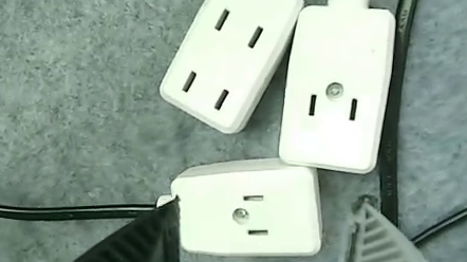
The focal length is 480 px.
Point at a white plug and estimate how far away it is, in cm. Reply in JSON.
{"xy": [225, 61], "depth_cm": 14.7}
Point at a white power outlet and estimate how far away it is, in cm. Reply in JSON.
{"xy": [251, 207], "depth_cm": 15.5}
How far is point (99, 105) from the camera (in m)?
0.186
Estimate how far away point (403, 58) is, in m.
0.146
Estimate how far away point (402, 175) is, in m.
0.159
